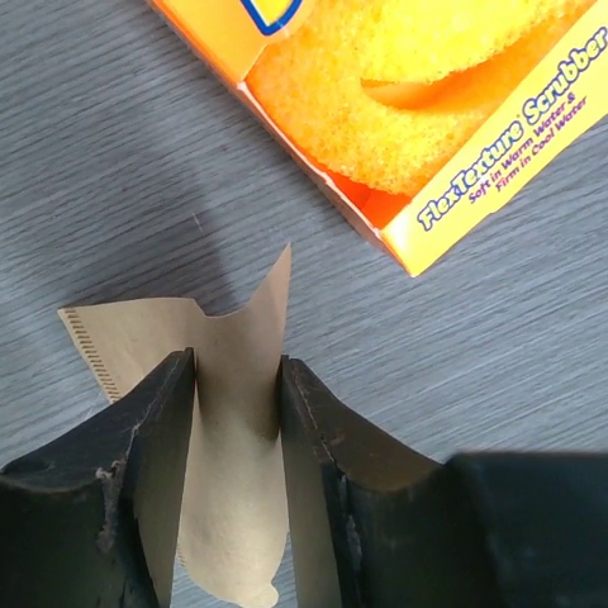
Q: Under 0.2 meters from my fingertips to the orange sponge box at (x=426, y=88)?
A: yes
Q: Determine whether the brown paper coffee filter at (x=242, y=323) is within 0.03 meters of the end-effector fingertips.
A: yes
